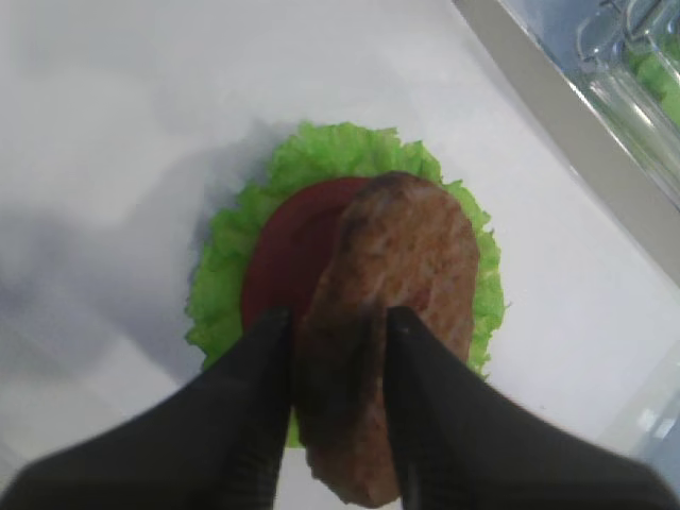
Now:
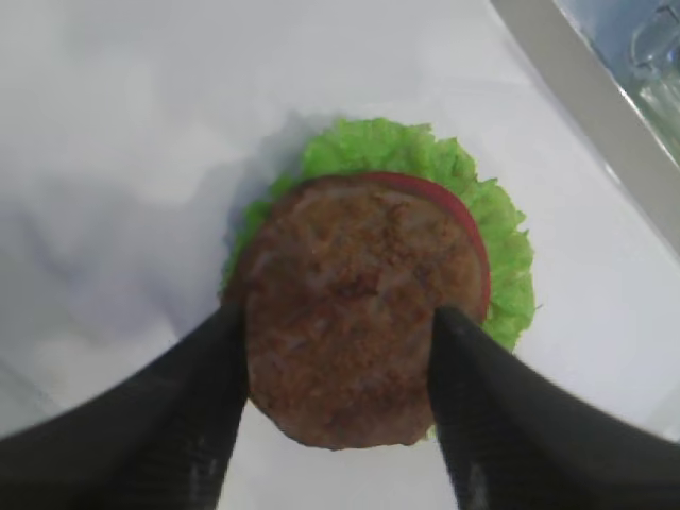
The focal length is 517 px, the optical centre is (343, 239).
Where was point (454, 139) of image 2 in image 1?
[419, 143]
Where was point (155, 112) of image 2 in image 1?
[110, 127]
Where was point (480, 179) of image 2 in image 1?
[446, 181]
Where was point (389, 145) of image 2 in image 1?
[356, 149]
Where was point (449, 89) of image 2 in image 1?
[409, 91]
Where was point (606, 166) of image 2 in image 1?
[561, 159]
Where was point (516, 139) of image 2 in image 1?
[476, 137]
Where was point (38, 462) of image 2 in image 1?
on the gripper
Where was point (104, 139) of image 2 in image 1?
[57, 159]
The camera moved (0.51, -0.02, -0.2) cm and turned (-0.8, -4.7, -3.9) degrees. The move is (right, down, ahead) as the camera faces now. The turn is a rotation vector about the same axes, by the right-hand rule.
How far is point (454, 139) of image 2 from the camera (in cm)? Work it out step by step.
Match in image 1: (419, 143)
Lens distortion: small
With the camera's turn undone = (419, 143) rotated by (0.8, 4.7, 3.9) degrees = (470, 141)
Shift in x = 470 - 454 = 16 px
Pixels from centre = 470 - 343 = 127 px
Depth = (focal length * move right - pixels from centre * move ahead) / shift = (517 * 0.51 - 127 * (-0.2)) / 16 = (263.67 - (-25.4)) / 16 = 289.07 / 16 = 18.1 cm
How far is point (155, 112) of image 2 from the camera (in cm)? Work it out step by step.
Match in image 1: (110, 127)
Lens distortion: small
With the camera's turn undone = (110, 127) rotated by (0.8, 4.7, 3.9) degrees = (167, 109)
Shift in x = 167 - 155 = 12 px
Pixels from centre = 167 - 343 = -176 px
Depth = (focal length * move right - pixels from centre * move ahead) / shift = (517 * 0.51 - (-176) * (-0.2)) / 12 = (263.67 - 35.2) / 12 = 228.47 / 12 = 19.0 cm
